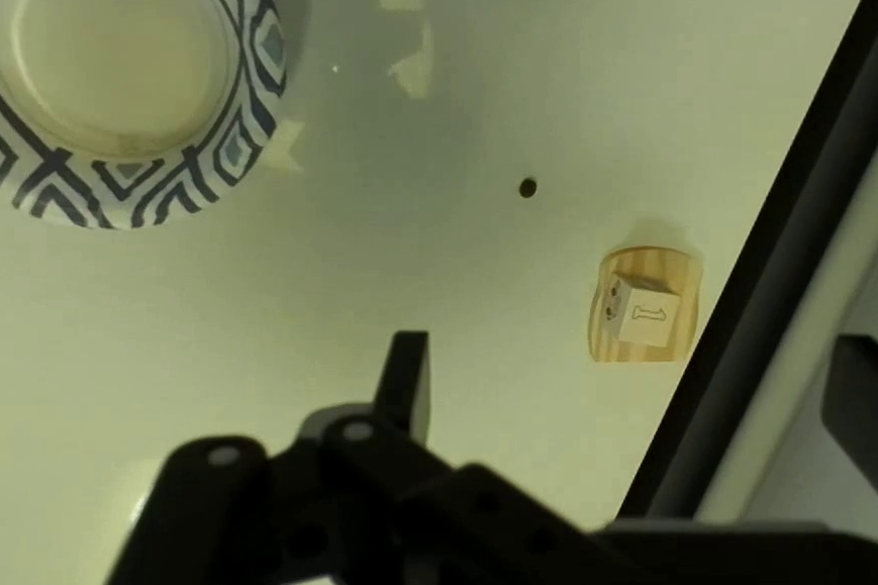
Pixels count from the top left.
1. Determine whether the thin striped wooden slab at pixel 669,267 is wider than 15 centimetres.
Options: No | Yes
No
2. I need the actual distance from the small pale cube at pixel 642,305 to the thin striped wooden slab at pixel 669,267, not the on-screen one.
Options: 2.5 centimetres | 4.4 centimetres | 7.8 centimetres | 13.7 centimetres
4.4 centimetres
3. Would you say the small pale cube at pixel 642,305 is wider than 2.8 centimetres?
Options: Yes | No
Yes
